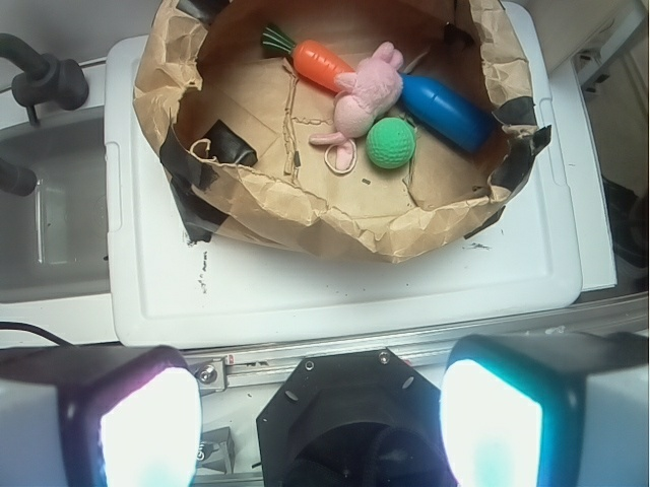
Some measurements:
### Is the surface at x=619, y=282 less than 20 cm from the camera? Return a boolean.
False

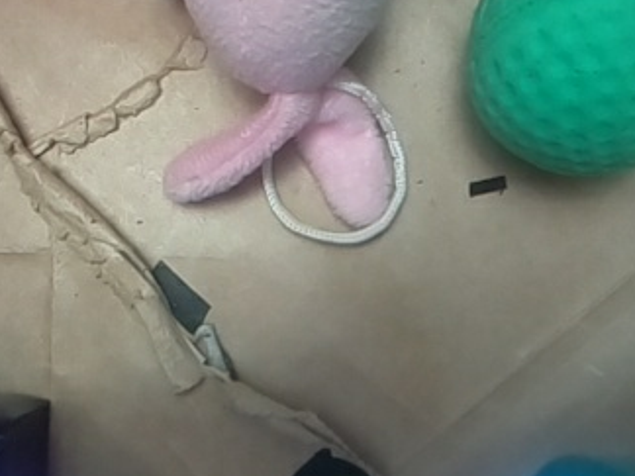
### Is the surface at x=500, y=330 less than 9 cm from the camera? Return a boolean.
False

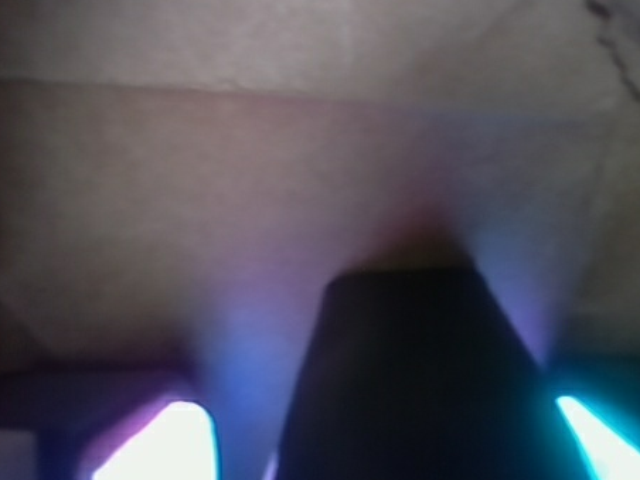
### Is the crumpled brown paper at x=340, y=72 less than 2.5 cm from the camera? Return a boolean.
False

